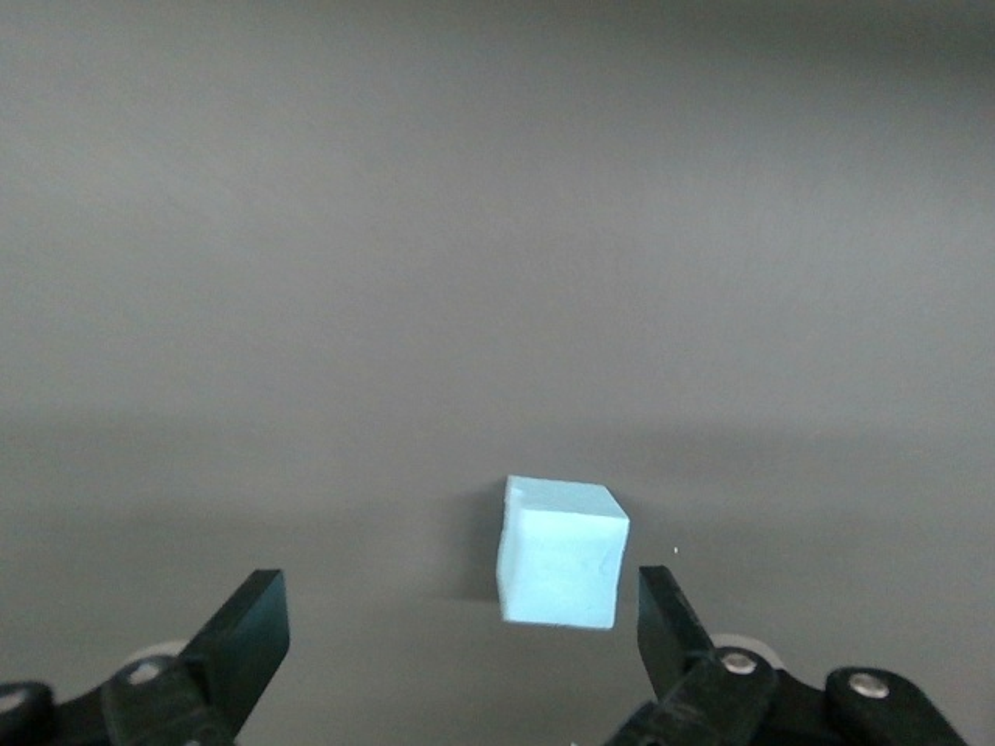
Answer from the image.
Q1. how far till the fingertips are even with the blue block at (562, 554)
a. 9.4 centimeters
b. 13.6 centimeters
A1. b

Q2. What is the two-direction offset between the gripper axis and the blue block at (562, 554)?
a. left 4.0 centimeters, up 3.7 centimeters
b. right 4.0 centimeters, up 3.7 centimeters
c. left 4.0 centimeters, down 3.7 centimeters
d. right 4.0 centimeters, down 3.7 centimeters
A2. d

